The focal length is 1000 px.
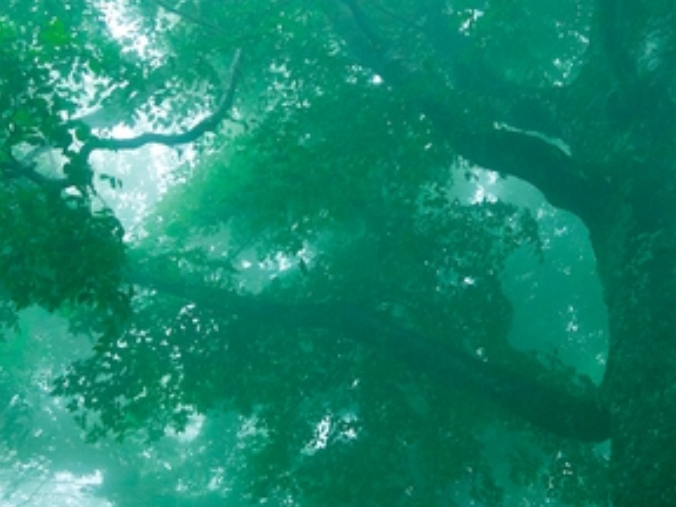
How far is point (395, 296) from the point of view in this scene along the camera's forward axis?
39.9ft

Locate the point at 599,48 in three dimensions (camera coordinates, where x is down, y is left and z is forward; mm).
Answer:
(-2005, -2567, 9457)

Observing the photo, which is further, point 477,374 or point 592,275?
point 592,275

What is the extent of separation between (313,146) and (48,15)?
4.17 m

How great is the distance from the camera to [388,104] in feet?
38.5

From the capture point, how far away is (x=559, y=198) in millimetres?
8969

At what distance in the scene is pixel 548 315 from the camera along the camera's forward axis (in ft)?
60.6

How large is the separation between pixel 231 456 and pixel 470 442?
9214 millimetres

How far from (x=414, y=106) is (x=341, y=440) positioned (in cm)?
416

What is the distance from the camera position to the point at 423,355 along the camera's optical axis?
32.8ft

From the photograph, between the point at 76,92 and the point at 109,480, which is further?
the point at 109,480

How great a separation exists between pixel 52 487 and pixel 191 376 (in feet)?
70.8

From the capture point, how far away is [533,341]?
18.5 meters

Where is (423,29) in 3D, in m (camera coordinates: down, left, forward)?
(-2.82, -1.12, 12.55)

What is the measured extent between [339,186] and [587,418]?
493cm

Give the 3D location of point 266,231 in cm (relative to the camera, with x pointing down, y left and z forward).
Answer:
(-33, 100, 1540)

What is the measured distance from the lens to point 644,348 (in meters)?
6.77

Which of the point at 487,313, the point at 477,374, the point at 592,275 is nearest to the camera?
the point at 477,374

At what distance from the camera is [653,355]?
261 inches

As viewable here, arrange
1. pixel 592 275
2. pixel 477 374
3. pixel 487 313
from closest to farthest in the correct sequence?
1. pixel 477 374
2. pixel 487 313
3. pixel 592 275

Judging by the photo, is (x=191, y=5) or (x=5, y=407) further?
(x=5, y=407)

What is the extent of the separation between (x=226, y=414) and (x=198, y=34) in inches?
369

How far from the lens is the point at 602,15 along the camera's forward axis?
8.95m
